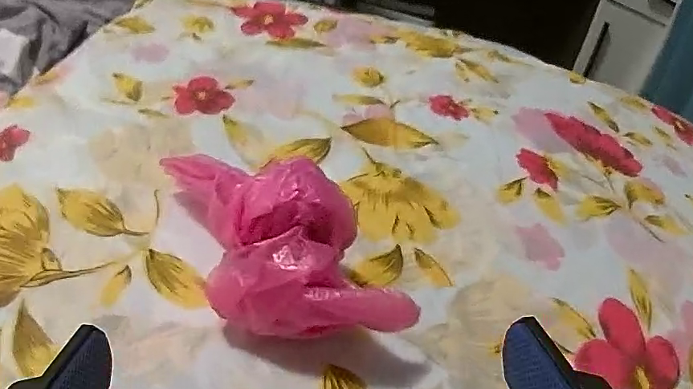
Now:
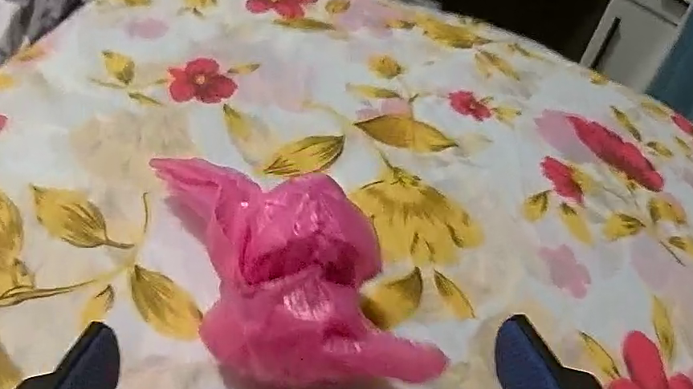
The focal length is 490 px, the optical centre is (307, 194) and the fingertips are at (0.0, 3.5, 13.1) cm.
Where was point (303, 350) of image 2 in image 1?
[291, 301]
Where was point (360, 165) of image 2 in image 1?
[346, 162]
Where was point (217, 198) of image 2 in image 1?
[215, 181]
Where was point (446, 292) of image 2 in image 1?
[424, 265]
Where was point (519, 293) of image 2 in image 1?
[495, 266]
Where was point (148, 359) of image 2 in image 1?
[160, 326]
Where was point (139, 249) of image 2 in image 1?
[152, 236]
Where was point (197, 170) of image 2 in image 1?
[200, 166]
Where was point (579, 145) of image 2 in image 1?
[555, 138]
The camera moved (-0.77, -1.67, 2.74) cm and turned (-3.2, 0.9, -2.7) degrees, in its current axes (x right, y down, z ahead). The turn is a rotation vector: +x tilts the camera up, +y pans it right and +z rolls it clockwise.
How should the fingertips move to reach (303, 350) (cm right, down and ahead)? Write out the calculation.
Same point in image 1: (291, 301)
Lens distortion: small
Without the rotation = (291, 301) rotated by (3.2, -0.9, 2.7) degrees = (279, 272)
Shift in y = 272 - 350 = -78 px
Pixels from centre = 272 - 194 = 78 px
Depth = (focal length * move down - pixels from centre * move ahead) / shift = (490 * (-1.67) - 78 * 2.74) / (-78) = (-818.3 - 213.72) / (-78) = -1032.02 / (-78) = 13.2 cm
Right of the camera = (x - centre x) * depth / focal length = (303 - 307) * 13.2 / 490 = -0.1 cm
Down from the camera = (y - centre y) * depth / focal length = (350 - 194) * 13.2 / 490 = 4.2 cm
Offset = (right, down, depth) - fingertips = (-0.1, 4.2, 13.2) - (0.0, 3.5, 13.1) = (-0.1, 0.7, 0.1) cm
Is that point where the fingertips would close? yes
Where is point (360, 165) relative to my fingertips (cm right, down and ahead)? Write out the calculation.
Same point in image 1: (346, 162)
Lens distortion: small
Without the rotation = (346, 162) rotated by (3.2, -0.9, 2.7) degrees = (341, 136)
Shift in y = 136 - 165 = -29 px
Pixels from centre = 136 - 194 = -58 px
Depth = (focal length * move down - pixels from centre * move ahead) / shift = (490 * (-1.67) - (-58) * 2.74) / (-29) = (-818.3 - (-158.92)) / (-29) = -659.38 / (-29) = 22.7 cm
Right of the camera = (x - centre x) * depth / focal length = (360 - 307) * 22.7 / 490 = 2.5 cm
Down from the camera = (y - centre y) * depth / focal length = (165 - 194) * 22.7 / 490 = -1.3 cm
Offset = (right, down, depth) - fingertips = (2.5, -1.3, 22.7) - (0.0, 3.5, 13.1) = (2.5, -4.8, 9.6) cm
Is that point where the fingertips would close? no
